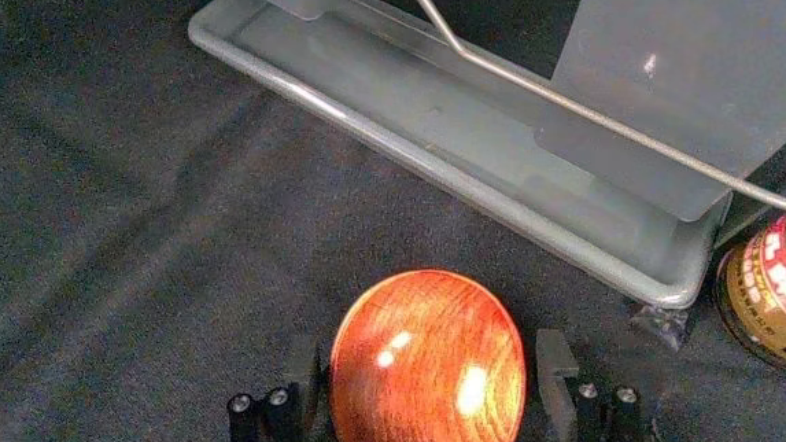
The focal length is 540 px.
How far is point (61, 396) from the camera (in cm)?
18.2
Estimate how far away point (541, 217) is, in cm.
20.0
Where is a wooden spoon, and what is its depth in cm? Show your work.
Position in the image: (406, 412)
Endpoints: (329, 375), (524, 362)
Span in the image = √((524 − 329)² + (375 − 362)²) = 195 px
True span ≈ 6.0 cm
Distance = focal length × true span / span in the image = 540 × 6.0 / 195 = 16.6 cm
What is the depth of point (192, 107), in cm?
24.4
